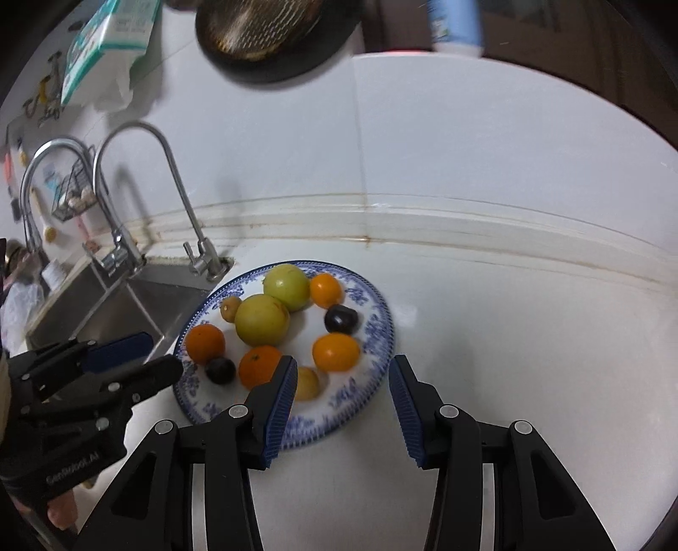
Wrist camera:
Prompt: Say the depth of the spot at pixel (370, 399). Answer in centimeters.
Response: 17.3 centimeters

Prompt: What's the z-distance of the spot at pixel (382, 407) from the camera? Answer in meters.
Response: 0.179 meters

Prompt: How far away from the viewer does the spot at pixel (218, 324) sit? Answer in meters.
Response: 0.256 meters

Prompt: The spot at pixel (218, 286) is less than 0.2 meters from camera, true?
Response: nope

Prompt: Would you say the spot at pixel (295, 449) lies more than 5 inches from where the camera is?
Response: yep

